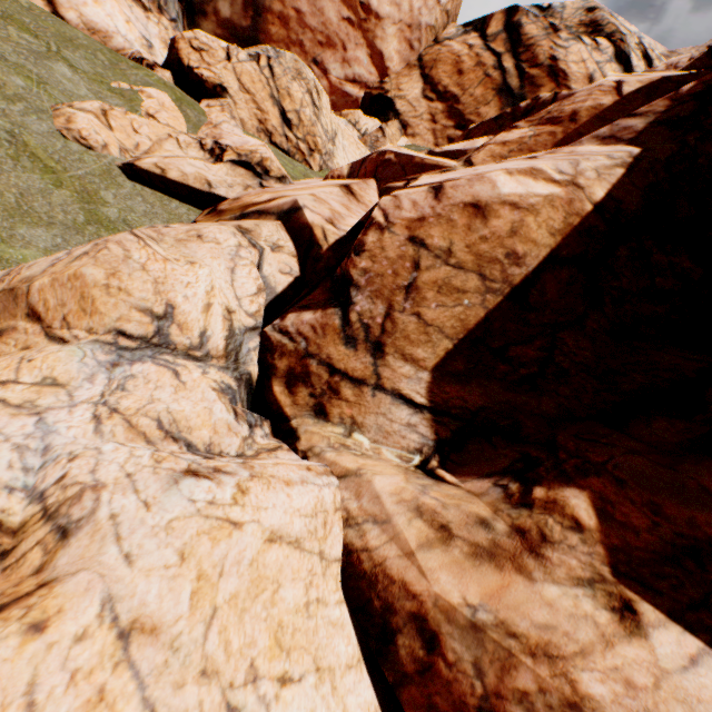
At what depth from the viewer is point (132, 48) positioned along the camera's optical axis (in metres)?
19.4

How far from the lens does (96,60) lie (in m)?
14.8

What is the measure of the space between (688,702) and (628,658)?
0.46 m

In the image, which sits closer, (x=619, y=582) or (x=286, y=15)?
(x=619, y=582)

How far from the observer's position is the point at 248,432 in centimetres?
611

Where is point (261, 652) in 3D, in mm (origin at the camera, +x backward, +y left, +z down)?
(-3412, 901, 2842)

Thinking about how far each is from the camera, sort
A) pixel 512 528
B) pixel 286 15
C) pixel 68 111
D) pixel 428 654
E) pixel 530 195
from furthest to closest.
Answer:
pixel 286 15
pixel 68 111
pixel 530 195
pixel 512 528
pixel 428 654

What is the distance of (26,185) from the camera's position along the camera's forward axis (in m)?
9.21

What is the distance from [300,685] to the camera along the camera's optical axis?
347 centimetres

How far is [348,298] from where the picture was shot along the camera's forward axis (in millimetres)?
6906

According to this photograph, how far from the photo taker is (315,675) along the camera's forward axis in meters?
3.62

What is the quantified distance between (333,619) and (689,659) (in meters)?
3.51

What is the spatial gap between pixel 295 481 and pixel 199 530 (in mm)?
1487

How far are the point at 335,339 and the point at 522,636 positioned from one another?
4891 mm

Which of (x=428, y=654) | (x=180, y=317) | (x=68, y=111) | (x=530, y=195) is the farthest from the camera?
(x=68, y=111)

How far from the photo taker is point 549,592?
155 inches

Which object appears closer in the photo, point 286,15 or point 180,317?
point 180,317

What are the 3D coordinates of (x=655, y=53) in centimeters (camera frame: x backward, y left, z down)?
(-3066, -2582, -2601)

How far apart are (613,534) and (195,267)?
25.6 ft

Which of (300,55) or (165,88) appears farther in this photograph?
(300,55)

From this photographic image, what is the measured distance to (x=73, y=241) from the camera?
916 centimetres

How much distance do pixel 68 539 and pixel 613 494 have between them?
6016 mm

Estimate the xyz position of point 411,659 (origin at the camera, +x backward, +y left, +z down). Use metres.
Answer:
(-3.90, -0.60, 3.32)
